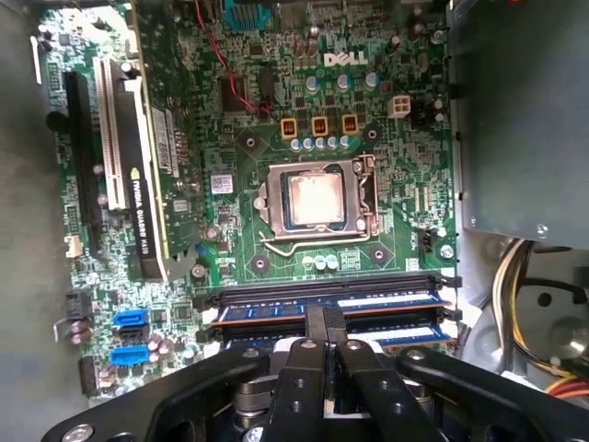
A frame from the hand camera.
Camera-to-already seated stick seen at [276, 309] range (inches)? Roughly is fine. Format: JSON
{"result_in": 8}
The spot at [135, 162] vs the spot at [174, 68], which is nearer the lens? Format: JSON
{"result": "spot at [135, 162]"}
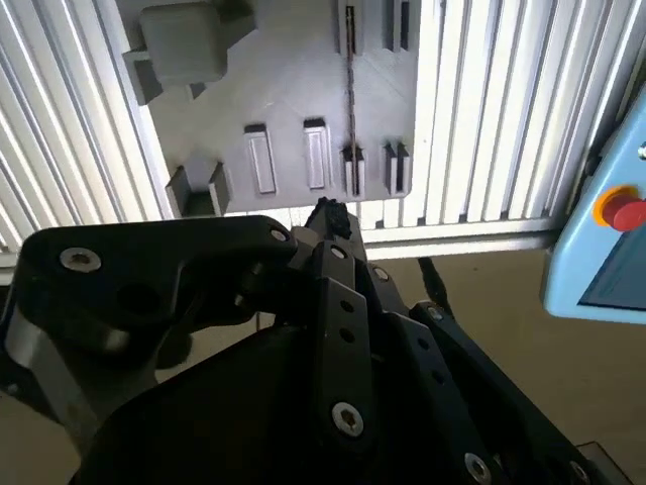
Camera-to-red button seen at [621, 212] range (inches)? Roughly is fine. Format: JSON
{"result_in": 12}
The spot at [348, 390] vs the spot at [24, 150], which is nearer the lens? Format: JSON
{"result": "spot at [348, 390]"}
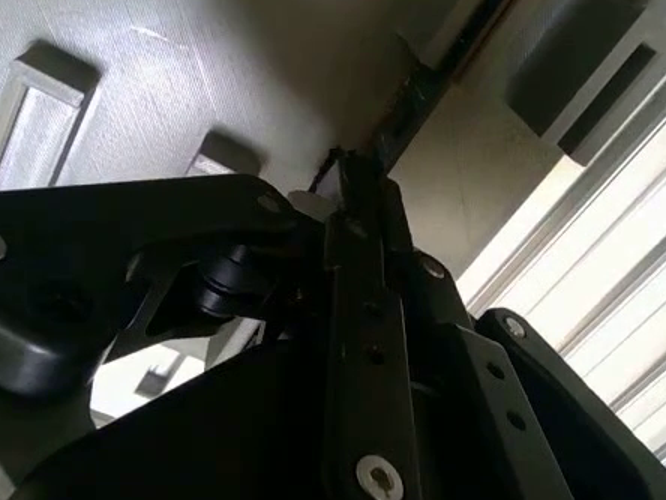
Camera-to-memory stick seen at [420, 101] range (inches)? Roughly is fine. Format: JSON
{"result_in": 6}
The spot at [572, 128] vs the spot at [570, 467], which is nearer the lens? Format: JSON
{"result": "spot at [570, 467]"}
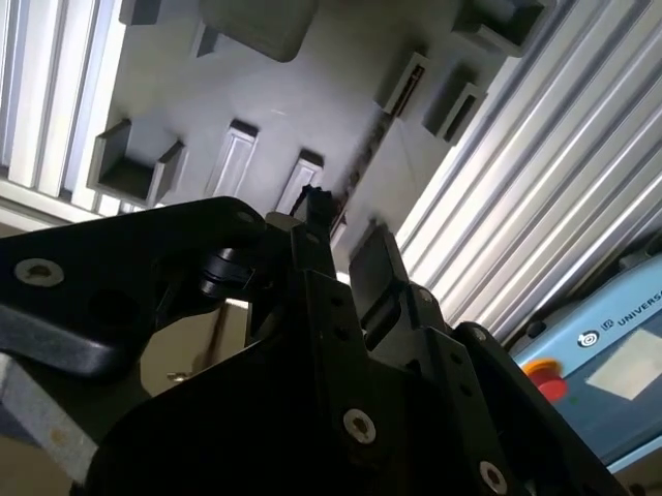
Camera-to-ram seen at [364, 160] range (inches)? Roughly is fine. Format: JSON
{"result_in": 11}
The spot at [109, 167] vs the spot at [313, 191], which is nearer the lens? Format: JSON
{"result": "spot at [313, 191]"}
